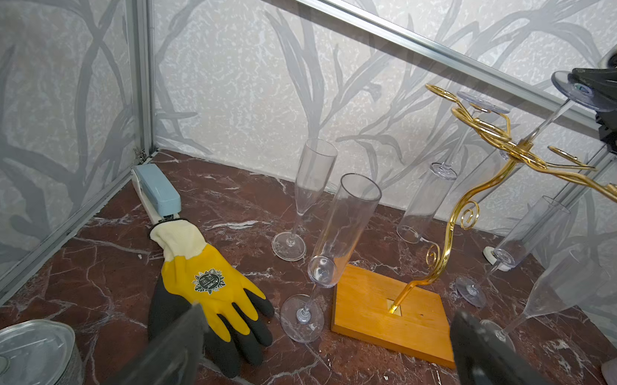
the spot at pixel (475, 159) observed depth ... 693 millimetres
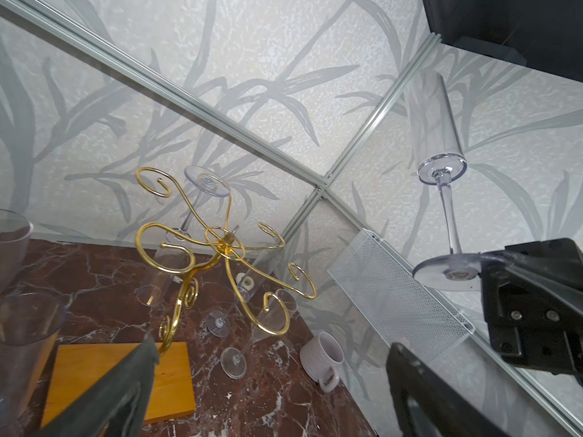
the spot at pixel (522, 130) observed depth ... 697 millimetres
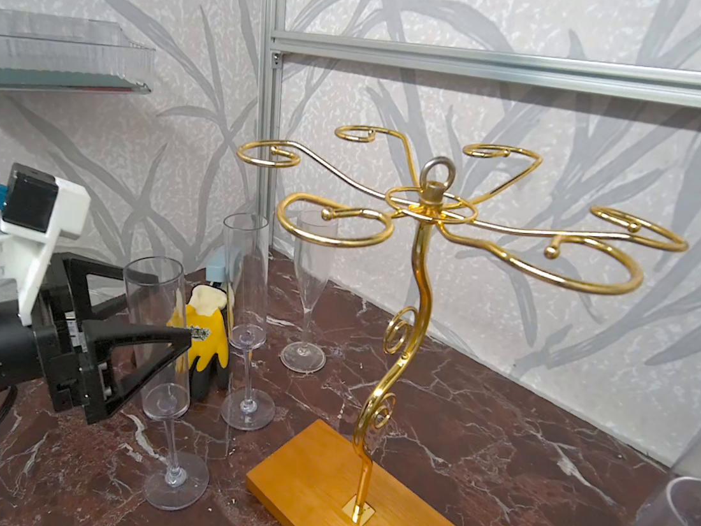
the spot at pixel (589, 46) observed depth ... 588 millimetres
